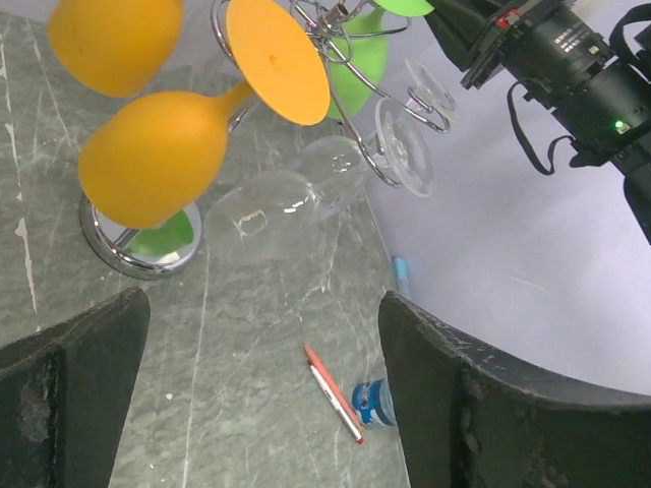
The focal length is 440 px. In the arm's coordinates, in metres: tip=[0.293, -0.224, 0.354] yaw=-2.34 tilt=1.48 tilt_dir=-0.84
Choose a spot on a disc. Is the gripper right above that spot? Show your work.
Disc: pixel (406, 155)
Going straight down, the gripper lands at: (27, 430)
Error right in the picture ≈ 0.113 m
Error up in the picture ≈ 0.140 m
Picture right, in the arm's axes = (cos(yaw), sin(yaw)) = (cos(-2.34), sin(-2.34)) = (-0.696, -0.718)
Picture up, in the arm's axes = (-sin(yaw), cos(yaw)) = (0.718, -0.696)
Move = error right * picture right + error up * picture up = 0.113 * (-0.696, -0.718) + 0.140 * (0.718, -0.696) = (0.022, -0.179) m
New position = tip + move = (0.293, -0.224) + (0.022, -0.179) = (0.315, -0.403) m
Length of the move = sqrt(0.022^2 + (-0.179)^2) = 0.180 m
Lined up (within 0.02 m)? 0.180 >= 0.02, so no
